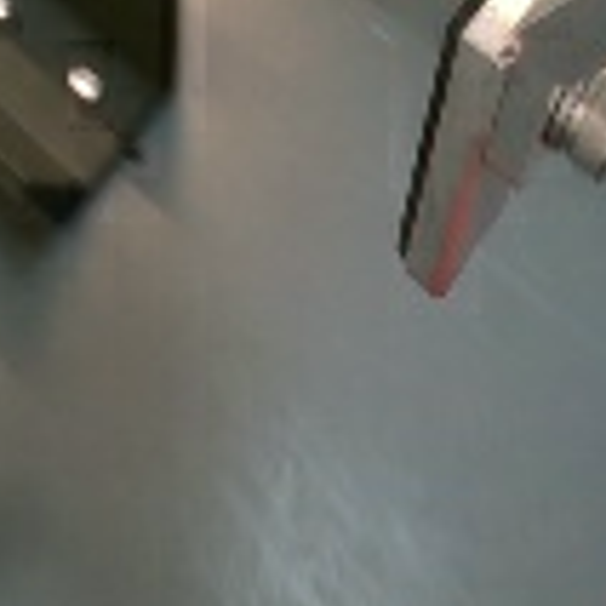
What distance is the dark l-shaped bracket fixture at (20, 54) from the camera at (cm)?

Around 34.6 cm.

Tell me how far into the scene pixel (403, 425) sits, measured from the camera. (Unit: cm)

Looks like 31.5 cm.

depth from camera for pixel (71, 511)
(Unit: cm)

Pixel (71, 511) sits about 28.7 cm away.

How far is pixel (260, 511) from where the picture was taken (cm)?

That's 29.6 cm.

